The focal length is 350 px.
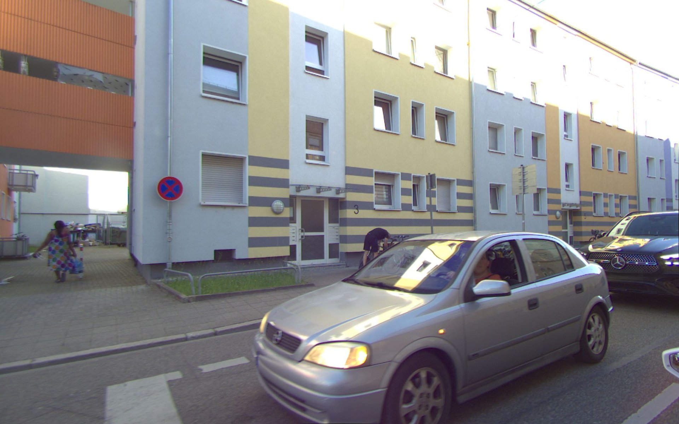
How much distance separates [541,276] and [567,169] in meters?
20.1

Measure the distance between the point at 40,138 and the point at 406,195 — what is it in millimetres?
12014

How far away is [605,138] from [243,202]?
23336mm

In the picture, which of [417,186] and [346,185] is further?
[417,186]

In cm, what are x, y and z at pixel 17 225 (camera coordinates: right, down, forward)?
(-2373, 80, 2543)

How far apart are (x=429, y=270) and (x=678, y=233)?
5688mm

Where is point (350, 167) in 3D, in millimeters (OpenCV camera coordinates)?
(306, -1538, 11772)

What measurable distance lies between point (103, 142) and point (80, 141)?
637 mm

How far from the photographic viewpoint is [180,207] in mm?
8796

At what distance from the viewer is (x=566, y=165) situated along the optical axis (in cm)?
2002

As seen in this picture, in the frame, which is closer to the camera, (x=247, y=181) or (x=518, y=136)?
(x=247, y=181)

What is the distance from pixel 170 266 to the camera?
8.71 m

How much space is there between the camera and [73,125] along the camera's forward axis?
36.5ft

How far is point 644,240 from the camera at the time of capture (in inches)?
239

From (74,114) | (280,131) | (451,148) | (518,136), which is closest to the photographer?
(280,131)

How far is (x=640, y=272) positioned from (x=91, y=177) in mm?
39870

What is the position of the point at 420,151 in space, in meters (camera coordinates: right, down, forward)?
(3.10, -2.38, 13.71)

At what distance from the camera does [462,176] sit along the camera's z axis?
1513cm

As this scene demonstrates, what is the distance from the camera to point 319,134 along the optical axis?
1180 centimetres

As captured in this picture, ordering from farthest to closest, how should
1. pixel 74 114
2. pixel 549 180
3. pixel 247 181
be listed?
pixel 549 180 > pixel 74 114 > pixel 247 181

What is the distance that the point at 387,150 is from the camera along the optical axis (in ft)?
41.8

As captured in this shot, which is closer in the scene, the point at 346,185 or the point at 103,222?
the point at 346,185

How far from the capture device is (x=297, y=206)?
11111 millimetres
